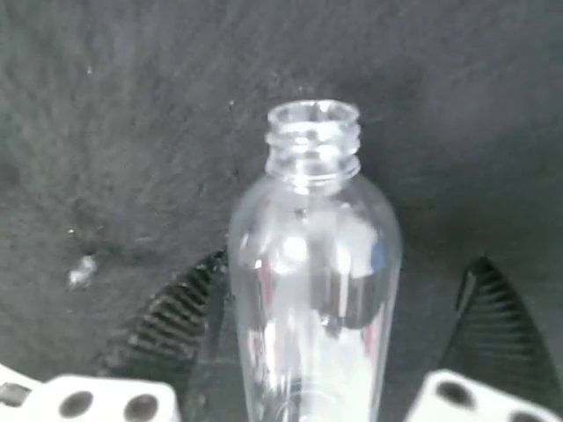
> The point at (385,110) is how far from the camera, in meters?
0.102 m
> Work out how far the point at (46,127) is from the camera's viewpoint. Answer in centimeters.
11.1 cm
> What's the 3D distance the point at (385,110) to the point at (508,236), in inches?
2.1 in
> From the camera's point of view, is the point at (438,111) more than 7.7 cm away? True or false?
True
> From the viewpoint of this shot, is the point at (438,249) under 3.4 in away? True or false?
False
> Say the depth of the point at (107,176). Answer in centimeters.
11.7 cm
